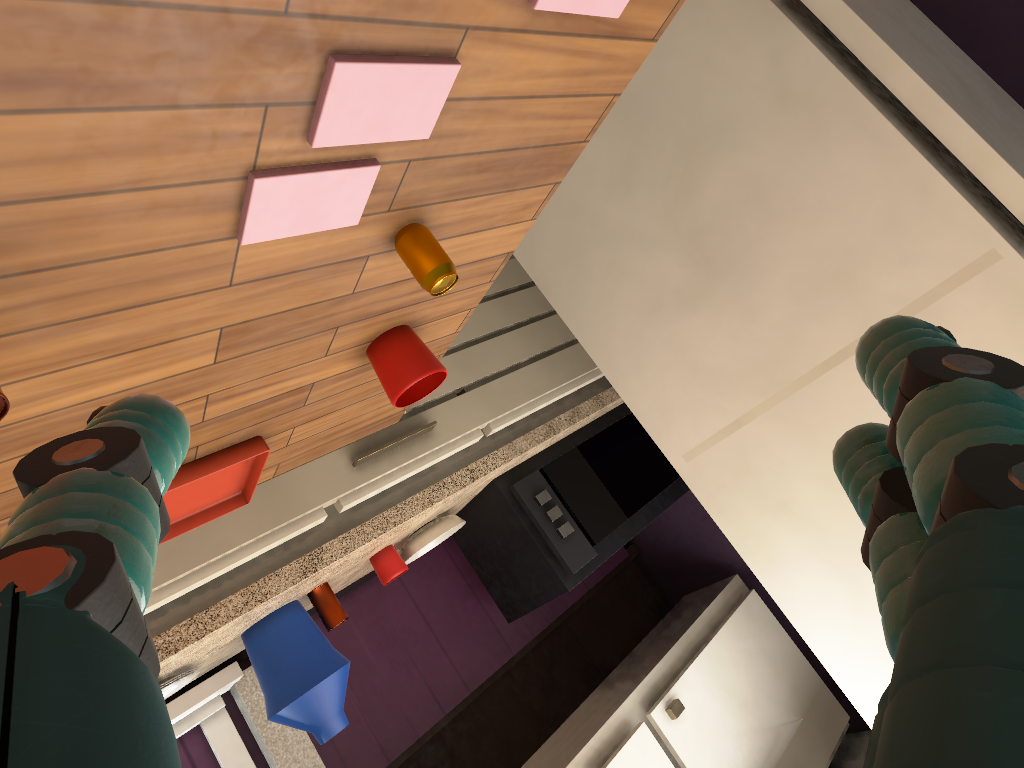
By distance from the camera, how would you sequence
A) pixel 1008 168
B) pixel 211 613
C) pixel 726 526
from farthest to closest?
pixel 726 526 > pixel 211 613 > pixel 1008 168

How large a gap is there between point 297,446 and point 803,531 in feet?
4.291

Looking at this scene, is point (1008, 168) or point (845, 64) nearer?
point (1008, 168)

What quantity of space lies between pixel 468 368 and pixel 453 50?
1.681 meters

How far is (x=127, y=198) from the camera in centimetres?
52.0

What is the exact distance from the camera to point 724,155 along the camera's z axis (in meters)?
1.511

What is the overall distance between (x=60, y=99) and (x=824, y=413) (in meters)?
1.570

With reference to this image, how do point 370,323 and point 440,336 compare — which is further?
point 440,336

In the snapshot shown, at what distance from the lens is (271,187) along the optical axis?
0.591 meters

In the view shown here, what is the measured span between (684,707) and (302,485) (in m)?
1.565

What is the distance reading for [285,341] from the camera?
878 millimetres

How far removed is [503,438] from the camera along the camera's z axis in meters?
2.319

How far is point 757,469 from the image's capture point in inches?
67.74

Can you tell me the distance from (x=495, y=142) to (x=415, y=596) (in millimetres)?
2225

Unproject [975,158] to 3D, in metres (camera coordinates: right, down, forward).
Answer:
(0.891, -0.433, 1.211)

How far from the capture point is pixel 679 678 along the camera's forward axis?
234.1 centimetres

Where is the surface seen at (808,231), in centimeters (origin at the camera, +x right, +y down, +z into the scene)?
(67.5, -34.7, 143.4)

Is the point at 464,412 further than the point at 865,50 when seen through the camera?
Yes

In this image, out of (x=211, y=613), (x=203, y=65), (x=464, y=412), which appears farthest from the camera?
(x=464, y=412)

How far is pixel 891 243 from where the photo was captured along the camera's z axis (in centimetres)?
132.8

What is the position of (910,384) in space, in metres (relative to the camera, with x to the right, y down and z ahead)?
(0.062, 0.000, 0.098)

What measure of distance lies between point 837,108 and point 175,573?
181.0cm

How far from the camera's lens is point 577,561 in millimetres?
2258
